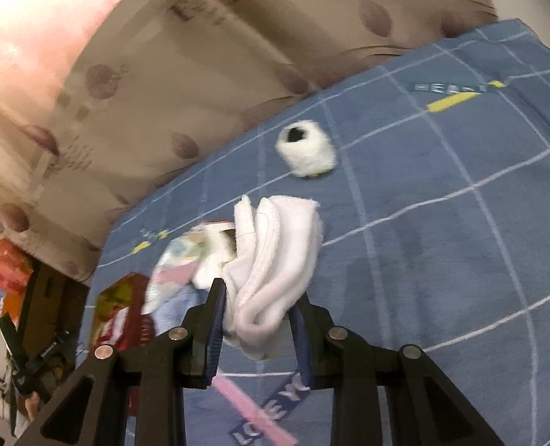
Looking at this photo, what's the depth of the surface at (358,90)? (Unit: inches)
About 13.5 inches.
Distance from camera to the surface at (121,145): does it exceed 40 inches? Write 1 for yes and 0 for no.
0
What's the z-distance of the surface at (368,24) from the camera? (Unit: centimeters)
About 29.6 centimeters.
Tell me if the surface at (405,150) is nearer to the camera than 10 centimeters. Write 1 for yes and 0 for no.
0
